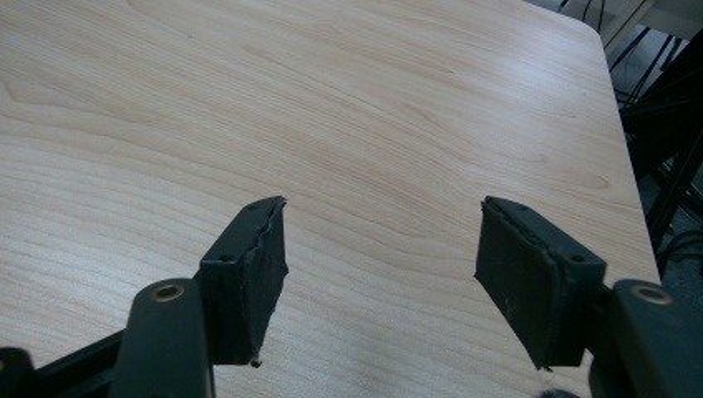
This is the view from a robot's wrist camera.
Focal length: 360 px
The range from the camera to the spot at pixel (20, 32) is 0.21 metres.
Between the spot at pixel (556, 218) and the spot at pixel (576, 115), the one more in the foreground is the spot at pixel (556, 218).
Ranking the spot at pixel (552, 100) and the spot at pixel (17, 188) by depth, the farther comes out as the spot at pixel (552, 100).
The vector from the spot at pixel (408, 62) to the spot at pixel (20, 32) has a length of 0.25 metres.
